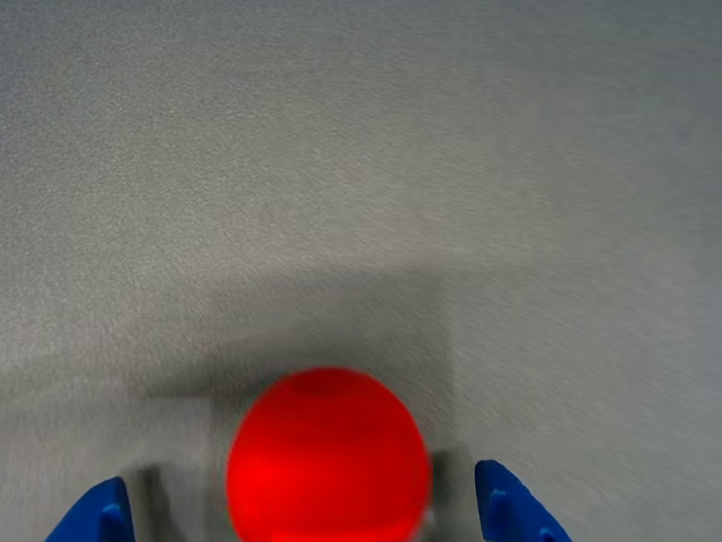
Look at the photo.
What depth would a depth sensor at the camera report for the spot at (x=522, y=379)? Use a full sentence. The spot at (x=522, y=379) lies at roughly 0.114 metres from the camera.
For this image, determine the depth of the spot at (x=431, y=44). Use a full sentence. The z-distance from the camera to the spot at (x=431, y=44) is 0.139 metres.
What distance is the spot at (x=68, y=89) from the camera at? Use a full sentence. From the lens, the spot at (x=68, y=89) is about 0.123 metres away.
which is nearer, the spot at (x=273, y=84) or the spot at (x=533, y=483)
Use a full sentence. Of the spot at (x=273, y=84) and the spot at (x=533, y=483), the camera is closer to the spot at (x=533, y=483).
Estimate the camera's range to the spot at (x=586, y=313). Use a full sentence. Measured from the camera, the spot at (x=586, y=313) is 0.120 metres away.
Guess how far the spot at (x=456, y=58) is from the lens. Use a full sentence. The distance from the camera to the spot at (x=456, y=58) is 0.139 metres.
